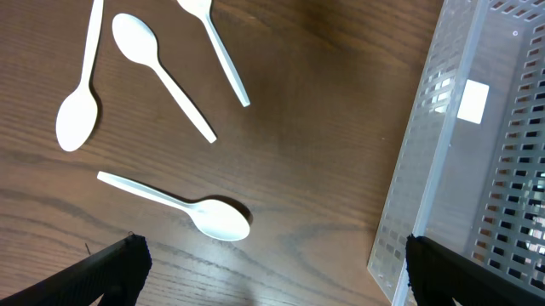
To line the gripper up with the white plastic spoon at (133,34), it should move 14.8 cm to the left and 5.8 cm up.
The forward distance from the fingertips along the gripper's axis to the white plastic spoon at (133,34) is 24.2 cm.
